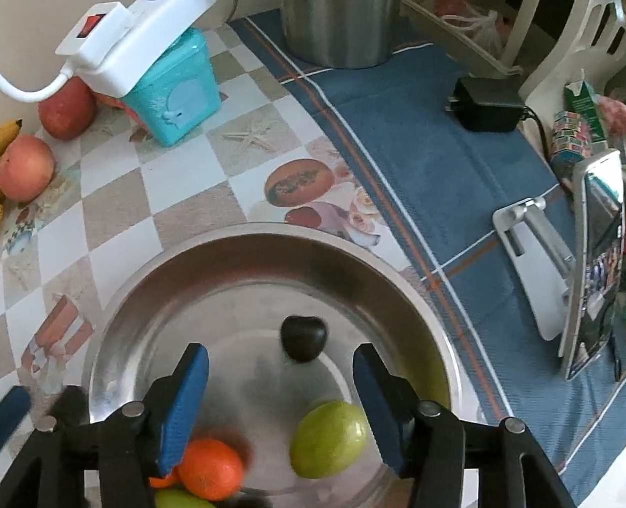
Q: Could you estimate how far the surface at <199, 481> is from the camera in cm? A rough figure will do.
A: 13 cm
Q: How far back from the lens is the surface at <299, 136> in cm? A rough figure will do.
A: 24 cm
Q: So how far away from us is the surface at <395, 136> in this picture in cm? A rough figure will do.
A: 24 cm
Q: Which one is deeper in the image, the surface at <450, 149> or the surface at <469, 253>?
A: the surface at <450, 149>
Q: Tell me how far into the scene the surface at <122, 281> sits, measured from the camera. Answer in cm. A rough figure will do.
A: 20 cm
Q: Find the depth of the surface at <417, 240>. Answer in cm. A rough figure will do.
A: 21 cm
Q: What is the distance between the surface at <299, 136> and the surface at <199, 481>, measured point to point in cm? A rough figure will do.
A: 26 cm
